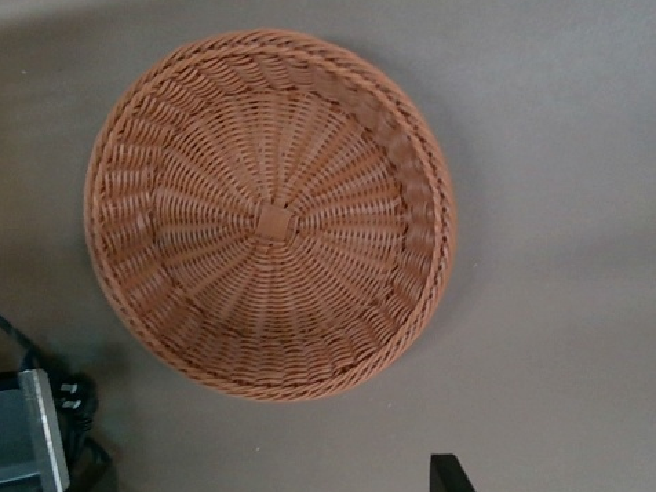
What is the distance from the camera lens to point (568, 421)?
0.490m

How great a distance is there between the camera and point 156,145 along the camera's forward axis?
1.460 ft

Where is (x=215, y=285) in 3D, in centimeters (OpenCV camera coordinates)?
(-9.9, 3.6, 47.9)

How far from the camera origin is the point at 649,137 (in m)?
0.429

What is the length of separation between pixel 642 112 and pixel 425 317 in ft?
0.798

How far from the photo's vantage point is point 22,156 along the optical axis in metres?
0.480

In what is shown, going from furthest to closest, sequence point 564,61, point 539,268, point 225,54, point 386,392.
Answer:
1. point 386,392
2. point 539,268
3. point 564,61
4. point 225,54

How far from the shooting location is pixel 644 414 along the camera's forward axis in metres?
0.482

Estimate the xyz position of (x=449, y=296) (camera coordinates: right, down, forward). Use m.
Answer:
(0.110, 0.046, 0.473)

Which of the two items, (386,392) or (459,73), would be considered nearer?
(459,73)

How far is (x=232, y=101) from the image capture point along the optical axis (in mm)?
440

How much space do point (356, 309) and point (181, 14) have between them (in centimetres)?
28.1

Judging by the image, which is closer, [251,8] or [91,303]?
[251,8]

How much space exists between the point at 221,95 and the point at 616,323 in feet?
1.292

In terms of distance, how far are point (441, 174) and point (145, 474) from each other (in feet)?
1.383

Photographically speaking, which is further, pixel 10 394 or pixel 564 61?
pixel 10 394

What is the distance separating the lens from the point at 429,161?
0.393 metres

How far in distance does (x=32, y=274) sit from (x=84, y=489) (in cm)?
43.6

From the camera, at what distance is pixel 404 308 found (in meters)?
0.437

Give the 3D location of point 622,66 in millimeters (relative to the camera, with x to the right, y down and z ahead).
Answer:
(235, -143, 420)

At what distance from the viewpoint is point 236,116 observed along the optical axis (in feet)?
1.456

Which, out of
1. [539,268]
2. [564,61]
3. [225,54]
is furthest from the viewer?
[539,268]

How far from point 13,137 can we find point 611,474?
24.99 inches
